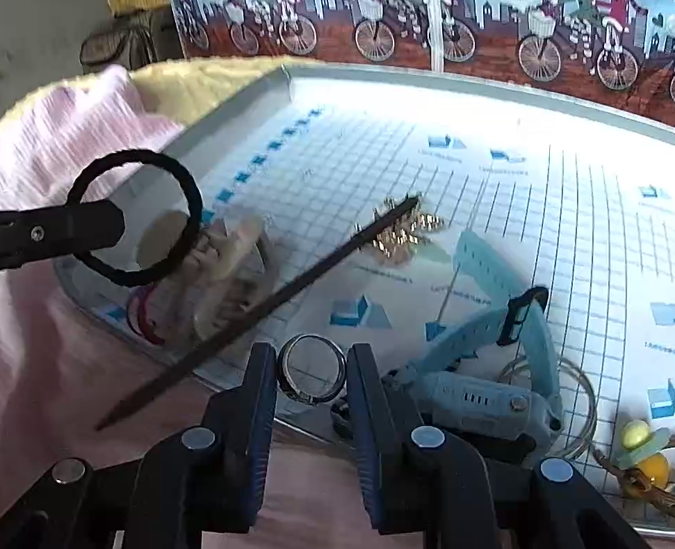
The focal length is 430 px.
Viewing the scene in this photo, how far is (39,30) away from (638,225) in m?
2.401

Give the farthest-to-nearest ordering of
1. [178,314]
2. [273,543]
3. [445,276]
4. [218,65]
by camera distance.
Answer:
[218,65] → [445,276] → [178,314] → [273,543]

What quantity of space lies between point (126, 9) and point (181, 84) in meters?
1.263

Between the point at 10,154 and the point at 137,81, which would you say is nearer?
the point at 10,154

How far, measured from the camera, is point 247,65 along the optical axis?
1.422ft

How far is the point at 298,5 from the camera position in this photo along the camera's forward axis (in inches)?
33.91

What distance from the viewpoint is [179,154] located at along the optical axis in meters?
0.262

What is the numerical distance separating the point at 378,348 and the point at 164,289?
0.090 metres

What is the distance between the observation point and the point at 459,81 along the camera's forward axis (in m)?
0.280

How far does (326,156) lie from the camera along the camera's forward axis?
0.896ft

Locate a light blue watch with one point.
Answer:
(484,369)

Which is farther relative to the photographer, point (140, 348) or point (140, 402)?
point (140, 348)

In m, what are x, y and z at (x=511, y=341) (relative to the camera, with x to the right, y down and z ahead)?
(0.071, 0.028, 0.163)

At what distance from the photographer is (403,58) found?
0.866 metres

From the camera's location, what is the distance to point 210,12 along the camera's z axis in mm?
960

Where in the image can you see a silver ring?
(313,367)

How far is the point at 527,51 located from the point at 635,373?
813 mm

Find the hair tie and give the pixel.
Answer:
(189,192)

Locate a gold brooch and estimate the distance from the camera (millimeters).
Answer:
(404,229), 211 millimeters

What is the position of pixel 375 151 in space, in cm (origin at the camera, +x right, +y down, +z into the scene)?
(2.6, -8.0, 27.1)

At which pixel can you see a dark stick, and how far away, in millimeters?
(262, 309), 154 millimeters

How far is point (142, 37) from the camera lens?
3.451ft
